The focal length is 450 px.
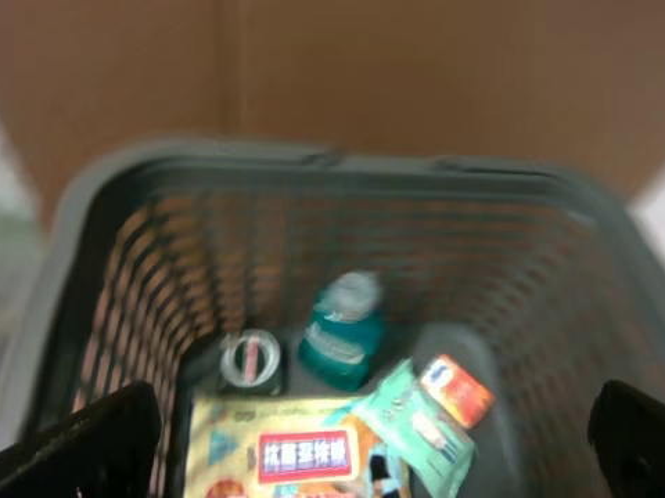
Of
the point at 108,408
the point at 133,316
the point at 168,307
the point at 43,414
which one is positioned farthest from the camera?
the point at 168,307

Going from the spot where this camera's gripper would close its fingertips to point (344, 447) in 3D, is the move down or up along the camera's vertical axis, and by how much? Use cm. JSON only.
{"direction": "down", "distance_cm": 15.4}

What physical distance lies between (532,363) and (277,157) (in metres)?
0.338

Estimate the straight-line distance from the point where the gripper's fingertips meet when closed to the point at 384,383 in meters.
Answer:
0.386

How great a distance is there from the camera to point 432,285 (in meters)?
0.486

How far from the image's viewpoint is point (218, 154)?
0.343 meters

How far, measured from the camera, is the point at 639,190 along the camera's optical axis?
63.8 cm

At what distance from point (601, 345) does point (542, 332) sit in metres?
0.077

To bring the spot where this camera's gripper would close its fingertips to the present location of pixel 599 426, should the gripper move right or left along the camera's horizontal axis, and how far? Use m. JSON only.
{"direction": "right", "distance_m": 0.050}

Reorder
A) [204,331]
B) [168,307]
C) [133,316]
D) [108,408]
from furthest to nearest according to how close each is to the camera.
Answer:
1. [204,331]
2. [168,307]
3. [133,316]
4. [108,408]

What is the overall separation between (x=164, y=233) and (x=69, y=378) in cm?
14.1

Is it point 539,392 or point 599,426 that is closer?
point 599,426

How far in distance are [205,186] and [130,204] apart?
0.054 metres

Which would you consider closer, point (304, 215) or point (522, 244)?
point (304, 215)

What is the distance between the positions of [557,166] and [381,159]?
6.69 inches

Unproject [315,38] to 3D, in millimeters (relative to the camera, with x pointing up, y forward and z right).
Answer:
(194, 414, -15)

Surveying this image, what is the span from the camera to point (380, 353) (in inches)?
20.44

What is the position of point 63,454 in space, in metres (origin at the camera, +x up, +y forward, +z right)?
(-0.030, 0.068, -0.039)

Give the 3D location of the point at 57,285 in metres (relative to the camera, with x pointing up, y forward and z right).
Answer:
(-0.021, 0.264, -0.153)

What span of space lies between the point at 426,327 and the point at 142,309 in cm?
32.0

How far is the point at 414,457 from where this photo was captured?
425mm

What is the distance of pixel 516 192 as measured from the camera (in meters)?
0.396

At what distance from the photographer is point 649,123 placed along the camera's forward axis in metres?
0.540

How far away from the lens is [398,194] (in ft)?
1.246

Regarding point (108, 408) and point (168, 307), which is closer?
point (108, 408)

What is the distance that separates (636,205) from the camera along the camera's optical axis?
66.3 cm

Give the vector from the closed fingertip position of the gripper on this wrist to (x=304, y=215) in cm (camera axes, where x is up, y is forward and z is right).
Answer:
(6.3, 29.3, -3.1)
